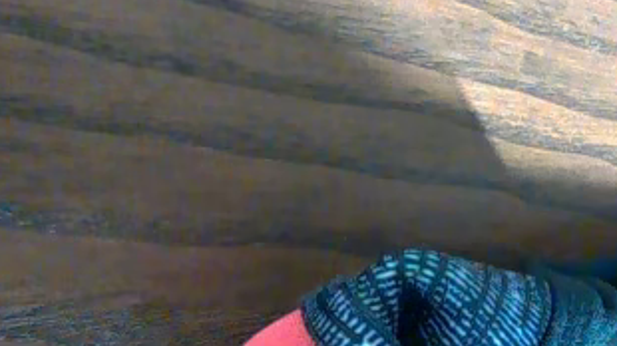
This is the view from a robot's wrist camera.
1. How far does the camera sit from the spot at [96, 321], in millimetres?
Close to 95 mm.
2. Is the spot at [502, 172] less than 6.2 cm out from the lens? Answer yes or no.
no
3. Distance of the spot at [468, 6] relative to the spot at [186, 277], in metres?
0.071 m or so.
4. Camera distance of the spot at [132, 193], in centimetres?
I'd say 9.5 cm.
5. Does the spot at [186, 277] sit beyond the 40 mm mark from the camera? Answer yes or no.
yes
